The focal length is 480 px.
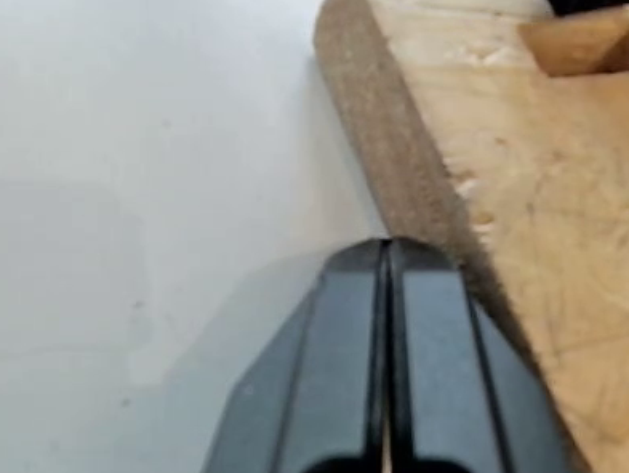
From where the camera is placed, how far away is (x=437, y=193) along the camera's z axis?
0.093 metres

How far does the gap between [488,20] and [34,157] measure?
0.337 ft

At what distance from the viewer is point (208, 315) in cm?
9.8

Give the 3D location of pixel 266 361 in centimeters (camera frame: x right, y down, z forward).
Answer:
(-0.6, 1.7, 6.7)

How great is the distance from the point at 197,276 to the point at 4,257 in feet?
0.109

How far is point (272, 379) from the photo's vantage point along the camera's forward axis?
0.214 ft

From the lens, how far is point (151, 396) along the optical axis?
9.0 centimetres

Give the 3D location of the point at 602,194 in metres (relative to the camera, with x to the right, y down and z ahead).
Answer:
(0.058, -0.008, 0.092)

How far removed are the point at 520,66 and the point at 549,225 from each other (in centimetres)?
4.1

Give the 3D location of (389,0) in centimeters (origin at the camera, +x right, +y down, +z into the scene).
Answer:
(1.7, -5.3, 10.8)

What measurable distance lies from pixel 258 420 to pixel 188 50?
0.096 metres

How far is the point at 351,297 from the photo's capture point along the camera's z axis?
75 millimetres

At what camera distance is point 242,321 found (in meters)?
0.099

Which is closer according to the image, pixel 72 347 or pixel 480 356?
pixel 480 356

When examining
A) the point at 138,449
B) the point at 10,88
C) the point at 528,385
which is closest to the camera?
the point at 528,385

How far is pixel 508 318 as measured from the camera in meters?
0.079

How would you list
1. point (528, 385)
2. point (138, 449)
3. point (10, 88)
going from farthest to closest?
point (10, 88), point (138, 449), point (528, 385)

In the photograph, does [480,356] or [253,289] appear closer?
[480,356]

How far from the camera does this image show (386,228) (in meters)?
0.115

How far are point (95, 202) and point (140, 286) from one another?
0.020 meters

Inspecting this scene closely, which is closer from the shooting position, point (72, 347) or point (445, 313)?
point (445, 313)

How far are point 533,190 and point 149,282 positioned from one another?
0.076 m

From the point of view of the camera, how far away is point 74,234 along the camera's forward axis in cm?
10.0
